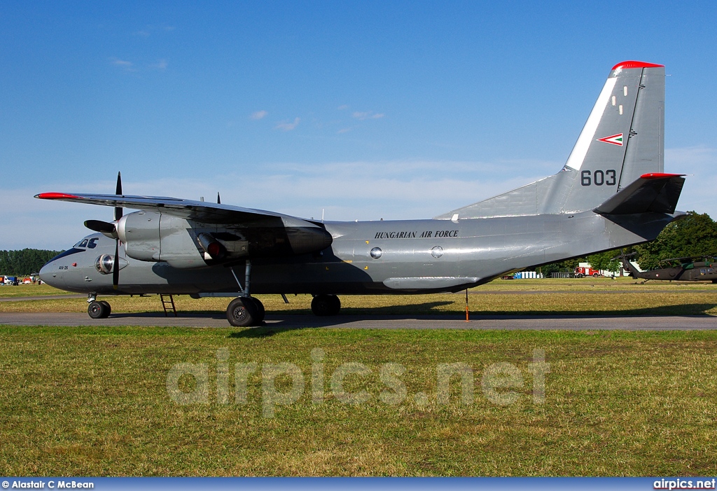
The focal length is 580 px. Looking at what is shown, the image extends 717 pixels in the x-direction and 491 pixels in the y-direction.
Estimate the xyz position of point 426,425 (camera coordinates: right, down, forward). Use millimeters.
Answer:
(821, 2185, 7000)

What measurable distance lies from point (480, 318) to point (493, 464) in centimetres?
1499

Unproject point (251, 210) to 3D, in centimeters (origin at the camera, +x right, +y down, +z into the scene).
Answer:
(-333, -109, 1800)

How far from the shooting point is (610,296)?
3309cm

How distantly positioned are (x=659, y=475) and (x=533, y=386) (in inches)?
147

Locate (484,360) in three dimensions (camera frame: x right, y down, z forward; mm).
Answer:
(2466, 2254, 11312)

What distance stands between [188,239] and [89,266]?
19.8 ft

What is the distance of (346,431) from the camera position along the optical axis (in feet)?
22.5

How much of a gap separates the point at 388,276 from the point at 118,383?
1093 cm

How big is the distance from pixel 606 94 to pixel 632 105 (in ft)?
2.67

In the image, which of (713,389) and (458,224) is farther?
(458,224)

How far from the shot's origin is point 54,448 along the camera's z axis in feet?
20.3

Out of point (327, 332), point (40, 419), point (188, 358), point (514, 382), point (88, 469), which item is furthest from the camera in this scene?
point (327, 332)

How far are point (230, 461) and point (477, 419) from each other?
313 centimetres

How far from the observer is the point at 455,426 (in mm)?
6918

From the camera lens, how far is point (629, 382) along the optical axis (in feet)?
30.1

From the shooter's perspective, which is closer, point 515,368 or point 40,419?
point 40,419

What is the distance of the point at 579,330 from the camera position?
15.6 metres

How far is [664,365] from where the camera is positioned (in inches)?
412

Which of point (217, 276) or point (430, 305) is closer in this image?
point (217, 276)

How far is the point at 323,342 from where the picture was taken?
46.1 feet

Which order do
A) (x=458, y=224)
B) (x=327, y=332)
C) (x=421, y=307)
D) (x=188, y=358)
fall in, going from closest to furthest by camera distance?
1. (x=188, y=358)
2. (x=327, y=332)
3. (x=458, y=224)
4. (x=421, y=307)

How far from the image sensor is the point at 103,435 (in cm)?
668
